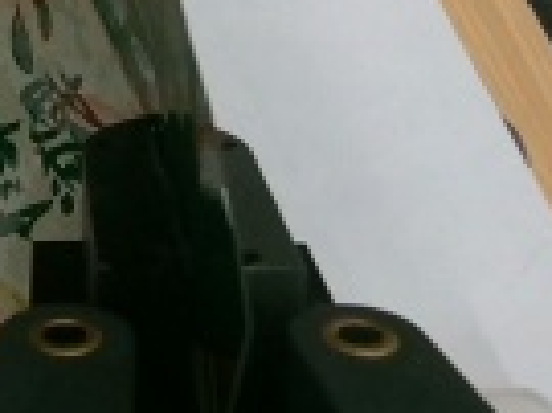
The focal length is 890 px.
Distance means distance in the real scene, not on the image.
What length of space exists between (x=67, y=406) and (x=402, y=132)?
1.336 feet

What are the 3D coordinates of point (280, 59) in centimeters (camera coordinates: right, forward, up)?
(0.1, 43.3, 7.1)

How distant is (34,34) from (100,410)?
7.1 centimetres

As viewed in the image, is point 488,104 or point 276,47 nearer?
point 276,47

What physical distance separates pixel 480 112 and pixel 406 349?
43.0cm

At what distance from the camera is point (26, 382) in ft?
0.212

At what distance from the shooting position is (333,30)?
45.5 cm

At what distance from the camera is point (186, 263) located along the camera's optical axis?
8.4cm

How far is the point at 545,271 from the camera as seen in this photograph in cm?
48.4

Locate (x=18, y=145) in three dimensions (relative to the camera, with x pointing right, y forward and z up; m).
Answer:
(-0.041, 0.137, 0.010)

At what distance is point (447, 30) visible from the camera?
49.4cm

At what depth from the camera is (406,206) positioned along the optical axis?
44.9 centimetres

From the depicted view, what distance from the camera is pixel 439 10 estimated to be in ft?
1.624

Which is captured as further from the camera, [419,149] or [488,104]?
[488,104]

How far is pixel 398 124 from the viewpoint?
45.9 centimetres

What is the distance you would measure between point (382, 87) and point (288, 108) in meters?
0.058

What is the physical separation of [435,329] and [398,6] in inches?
6.55

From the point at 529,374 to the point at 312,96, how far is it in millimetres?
166

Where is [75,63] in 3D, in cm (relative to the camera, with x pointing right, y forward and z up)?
(-2.6, 11.3, 1.9)

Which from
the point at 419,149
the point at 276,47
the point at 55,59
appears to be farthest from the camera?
the point at 419,149

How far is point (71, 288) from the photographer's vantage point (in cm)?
8.9

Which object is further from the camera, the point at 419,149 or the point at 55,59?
the point at 419,149

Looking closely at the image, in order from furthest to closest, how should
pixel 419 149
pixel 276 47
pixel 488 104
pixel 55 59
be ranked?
pixel 488 104 → pixel 419 149 → pixel 276 47 → pixel 55 59
